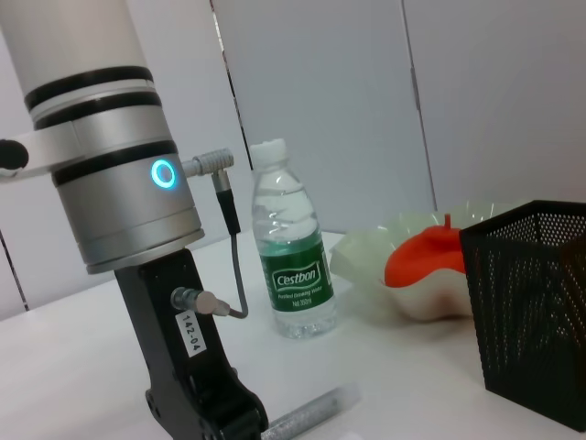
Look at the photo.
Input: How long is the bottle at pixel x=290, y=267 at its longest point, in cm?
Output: around 18 cm
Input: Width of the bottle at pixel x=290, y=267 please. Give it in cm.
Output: Roughly 6 cm.
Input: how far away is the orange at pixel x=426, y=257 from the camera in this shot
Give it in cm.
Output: I'd say 48 cm.
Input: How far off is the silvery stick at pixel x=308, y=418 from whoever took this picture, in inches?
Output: Approximately 14 in.
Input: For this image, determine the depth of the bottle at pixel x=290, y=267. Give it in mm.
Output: It's 484 mm away.
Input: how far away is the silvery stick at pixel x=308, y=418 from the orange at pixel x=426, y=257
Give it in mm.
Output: roughly 182 mm
